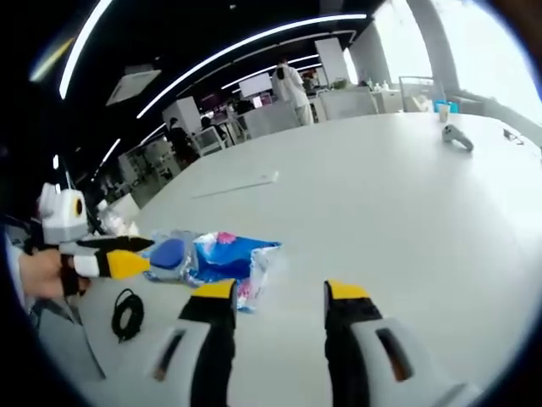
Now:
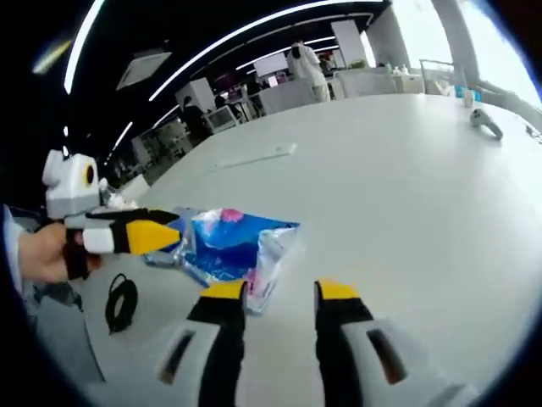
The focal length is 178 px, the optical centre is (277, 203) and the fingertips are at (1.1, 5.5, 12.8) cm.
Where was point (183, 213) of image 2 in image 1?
[182, 235]
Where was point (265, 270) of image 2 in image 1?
[256, 279]
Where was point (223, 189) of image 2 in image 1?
[214, 214]
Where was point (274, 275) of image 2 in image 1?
[263, 283]
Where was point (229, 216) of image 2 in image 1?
[223, 239]
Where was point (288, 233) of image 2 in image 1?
[272, 251]
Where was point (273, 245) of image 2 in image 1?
[261, 260]
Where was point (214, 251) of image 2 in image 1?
[214, 267]
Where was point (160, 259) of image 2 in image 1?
[164, 275]
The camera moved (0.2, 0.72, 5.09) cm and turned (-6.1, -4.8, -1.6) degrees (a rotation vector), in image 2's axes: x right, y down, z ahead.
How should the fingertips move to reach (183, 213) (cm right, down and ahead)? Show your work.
In image 1: (182, 235)
Lens distortion: too large to triangulate
Depth by eye ~ 30.3 cm
Right of the camera ~ -17.8 cm
Down from the camera ~ 1.8 cm
Offset = (right, down, depth) - fingertips = (-17.8, 1.8, 30.3) - (1.1, 5.5, 12.8) = (-18.9, -3.7, 17.5) cm
If I closed now, would that point be between the fingertips? no
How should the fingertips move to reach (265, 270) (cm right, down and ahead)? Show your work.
In image 1: (256, 279)
Lens distortion: too large to triangulate
Depth by eye ~ 15.2 cm
Right of the camera ~ -1.1 cm
Down from the camera ~ 5.9 cm
Offset = (right, down, depth) - fingertips = (-1.1, 5.9, 15.2) - (1.1, 5.5, 12.8) = (-2.2, 0.4, 2.4) cm
If I closed now, would that point be between the fingertips? no
